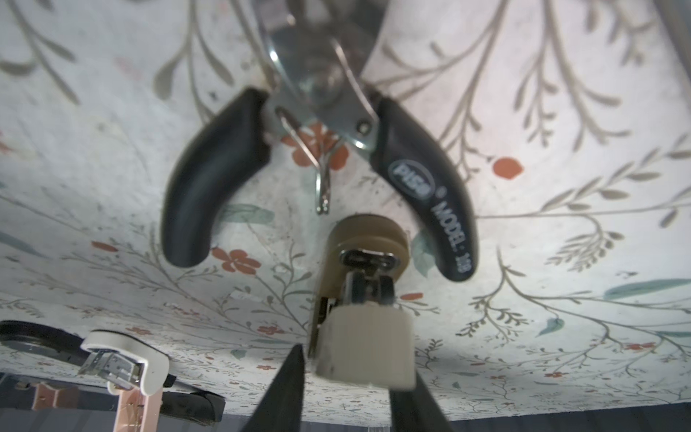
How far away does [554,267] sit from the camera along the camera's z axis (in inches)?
3.71

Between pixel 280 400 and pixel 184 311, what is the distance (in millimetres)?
99

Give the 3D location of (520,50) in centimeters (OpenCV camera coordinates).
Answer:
(3.2, -2.8, 4.5)

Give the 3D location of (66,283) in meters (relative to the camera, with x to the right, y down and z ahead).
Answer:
(-0.130, 0.029, 0.115)

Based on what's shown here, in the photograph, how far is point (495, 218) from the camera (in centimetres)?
7.6

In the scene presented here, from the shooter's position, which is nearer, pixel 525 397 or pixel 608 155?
pixel 608 155

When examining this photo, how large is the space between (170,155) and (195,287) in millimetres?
73

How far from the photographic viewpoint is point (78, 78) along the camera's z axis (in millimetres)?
50

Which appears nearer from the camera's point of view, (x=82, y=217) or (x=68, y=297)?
(x=82, y=217)

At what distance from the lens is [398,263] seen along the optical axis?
0.079 m

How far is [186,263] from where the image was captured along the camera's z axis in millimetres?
75

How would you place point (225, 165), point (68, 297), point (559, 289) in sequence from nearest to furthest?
point (225, 165) → point (559, 289) → point (68, 297)

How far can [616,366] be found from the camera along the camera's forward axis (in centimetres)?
18.8

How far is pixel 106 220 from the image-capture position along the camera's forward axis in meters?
0.082

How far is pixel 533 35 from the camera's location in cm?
4.3

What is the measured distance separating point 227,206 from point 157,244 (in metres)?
0.039

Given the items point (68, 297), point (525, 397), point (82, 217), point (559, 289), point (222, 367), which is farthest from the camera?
point (525, 397)

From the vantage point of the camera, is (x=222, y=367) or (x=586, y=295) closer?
(x=586, y=295)

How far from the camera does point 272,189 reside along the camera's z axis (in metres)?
0.070

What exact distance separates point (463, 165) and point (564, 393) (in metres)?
0.360

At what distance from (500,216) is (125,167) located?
10.7 centimetres

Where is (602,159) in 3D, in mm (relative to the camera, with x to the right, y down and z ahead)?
(63, -13, 60)

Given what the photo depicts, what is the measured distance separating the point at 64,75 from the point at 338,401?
1.398 feet
